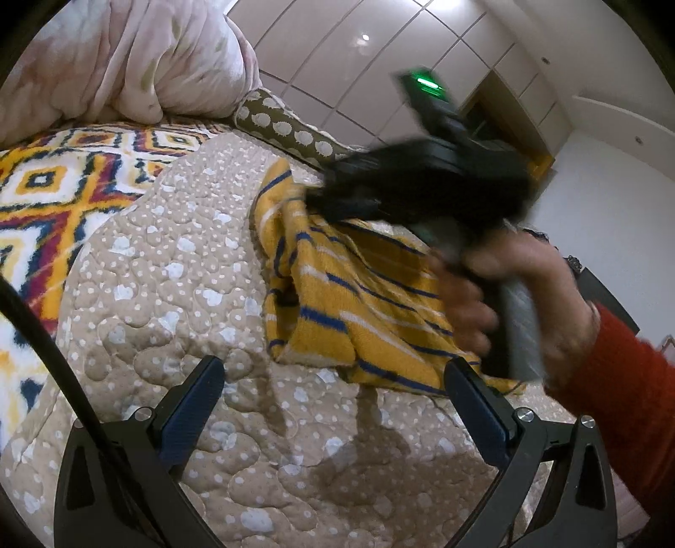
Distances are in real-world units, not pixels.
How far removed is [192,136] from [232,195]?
21.5 cm

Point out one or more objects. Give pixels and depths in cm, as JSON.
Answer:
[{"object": "beige quilted bedspread", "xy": [177, 269], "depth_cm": 13.4}]

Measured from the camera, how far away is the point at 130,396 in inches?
2.72

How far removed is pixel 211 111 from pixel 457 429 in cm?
66.1

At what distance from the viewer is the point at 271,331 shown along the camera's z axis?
0.472 feet

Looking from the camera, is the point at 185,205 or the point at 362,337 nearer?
the point at 362,337

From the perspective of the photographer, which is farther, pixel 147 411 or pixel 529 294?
pixel 529 294

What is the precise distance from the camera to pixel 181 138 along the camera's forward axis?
11.37 inches

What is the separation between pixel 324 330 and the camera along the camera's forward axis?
0.387 ft

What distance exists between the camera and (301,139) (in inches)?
19.92

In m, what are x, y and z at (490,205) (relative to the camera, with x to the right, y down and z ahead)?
(0.080, -0.040, 0.113)

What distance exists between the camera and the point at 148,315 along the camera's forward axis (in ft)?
0.33

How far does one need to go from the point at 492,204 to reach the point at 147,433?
0.559 ft

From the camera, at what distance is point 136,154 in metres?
0.19

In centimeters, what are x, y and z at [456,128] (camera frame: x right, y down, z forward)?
(7.6, -9.8, 13.0)

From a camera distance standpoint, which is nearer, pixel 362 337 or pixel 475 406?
pixel 475 406

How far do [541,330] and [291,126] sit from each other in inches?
22.49

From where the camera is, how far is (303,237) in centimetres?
13.0
